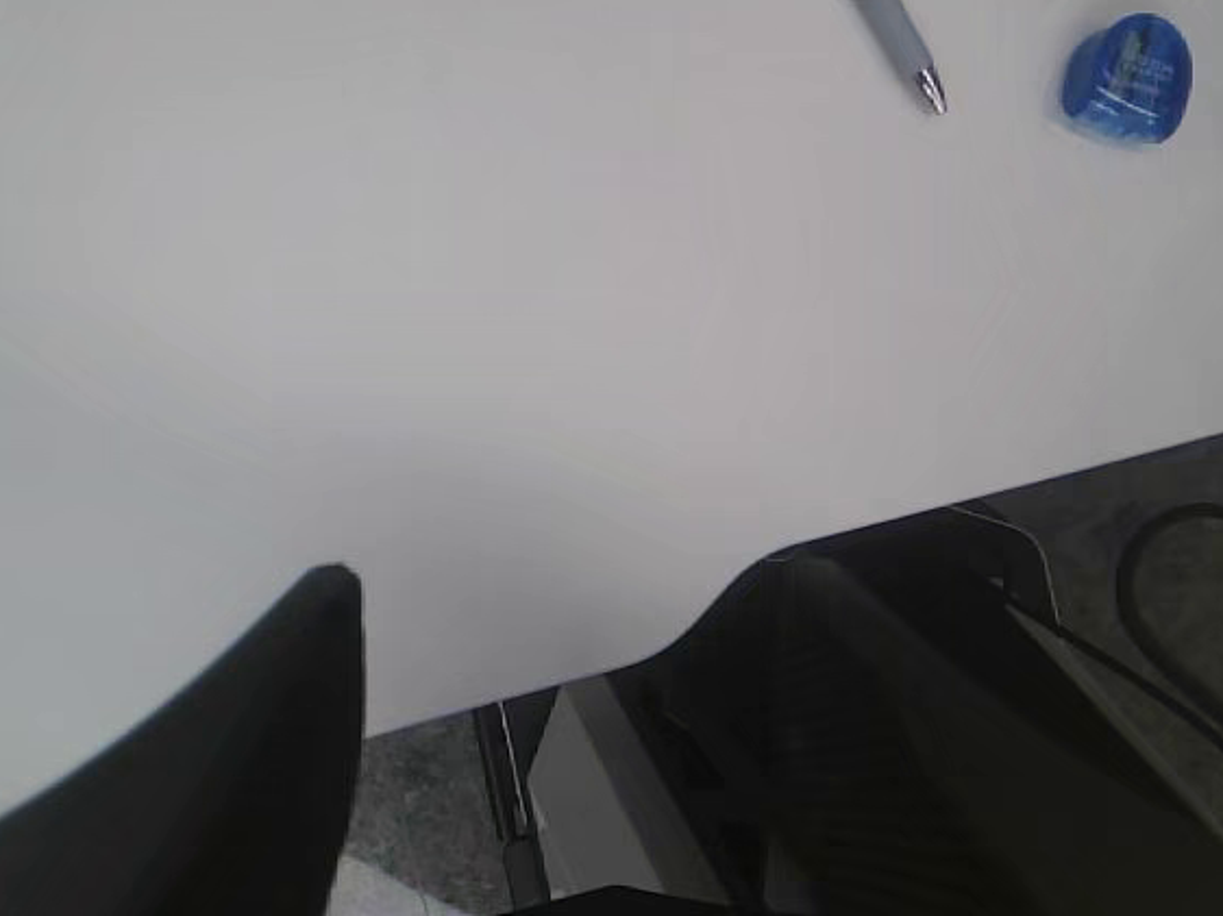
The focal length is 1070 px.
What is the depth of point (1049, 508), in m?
1.21
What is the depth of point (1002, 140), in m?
0.37
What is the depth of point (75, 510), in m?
0.33
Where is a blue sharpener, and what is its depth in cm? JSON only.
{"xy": [1123, 77], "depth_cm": 36.0}
